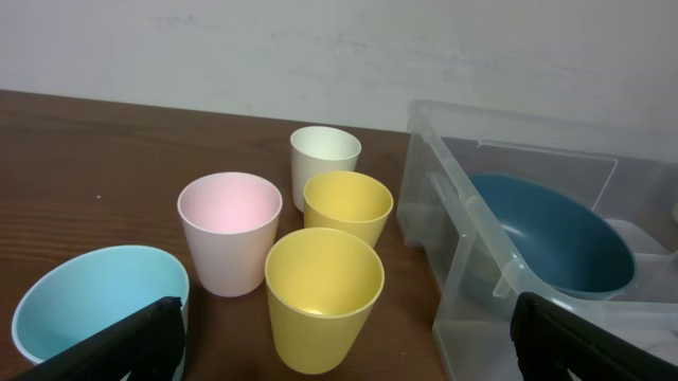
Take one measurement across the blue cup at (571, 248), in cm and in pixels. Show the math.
Physical span ≈ 15.3 cm
Edge pixels: (497, 175), (616, 293)
Span in pixels = √((616 - 497)² + (293 - 175)²) = 168 px
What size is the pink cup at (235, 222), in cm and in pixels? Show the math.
Physical span ≈ 9.8 cm
Edge pixels: (221, 173), (255, 288)
Span in pixels = √((255 - 221)² + (288 - 173)²) = 120 px
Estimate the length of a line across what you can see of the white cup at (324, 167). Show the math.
Physical span ≈ 6.6 cm
Edge pixels: (291, 169), (354, 167)
Span in pixels = √((354 - 291)² + (169 - 167)²) = 63 px
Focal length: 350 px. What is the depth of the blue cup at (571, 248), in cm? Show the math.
Depth = focal length · physical span / span in pixels = 350 · 15.3 / 168 = 31.9 cm
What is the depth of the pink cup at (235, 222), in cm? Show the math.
Depth = focal length · physical span / span in pixels = 350 · 9.8 / 120 = 28.6 cm
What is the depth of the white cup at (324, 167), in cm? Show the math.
Depth = focal length · physical span / span in pixels = 350 · 6.6 / 63 = 36.7 cm
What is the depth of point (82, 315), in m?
0.198
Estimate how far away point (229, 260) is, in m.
0.249
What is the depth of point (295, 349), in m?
0.224
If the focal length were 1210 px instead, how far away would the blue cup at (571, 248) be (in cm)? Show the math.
Depth = focal length · physical span / span in pixels = 1210 · 15.3 / 168 = 110.2 cm
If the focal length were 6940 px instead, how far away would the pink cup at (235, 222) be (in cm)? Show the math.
Depth = focal length · physical span / span in pixels = 6940 · 9.8 / 120 = 566.8 cm
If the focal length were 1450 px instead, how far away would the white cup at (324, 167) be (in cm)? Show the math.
Depth = focal length · physical span / span in pixels = 1450 · 6.6 / 63 = 151.9 cm
